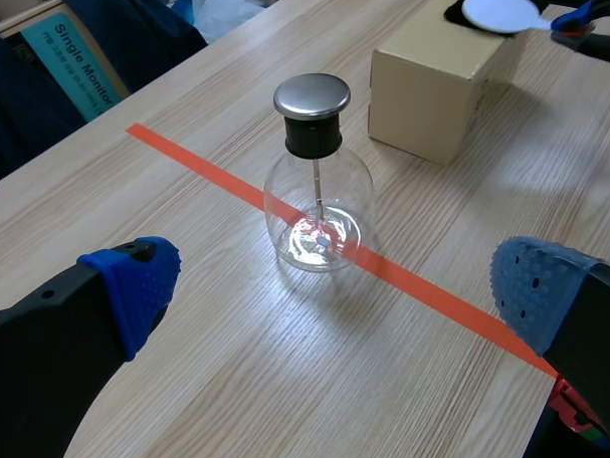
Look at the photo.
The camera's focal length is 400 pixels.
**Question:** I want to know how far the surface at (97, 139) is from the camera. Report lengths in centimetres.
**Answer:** 50.7 centimetres, roughly.

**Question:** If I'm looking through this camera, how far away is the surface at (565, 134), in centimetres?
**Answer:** Maybe 42.2 centimetres.

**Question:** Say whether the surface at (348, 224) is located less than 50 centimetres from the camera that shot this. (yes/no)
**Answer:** Yes

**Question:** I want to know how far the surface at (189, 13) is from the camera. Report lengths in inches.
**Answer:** It's 82.1 inches away.

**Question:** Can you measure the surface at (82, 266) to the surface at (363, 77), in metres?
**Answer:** I'd say 0.501 metres.

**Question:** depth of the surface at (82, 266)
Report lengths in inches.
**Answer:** I'd estimate 3.3 inches.

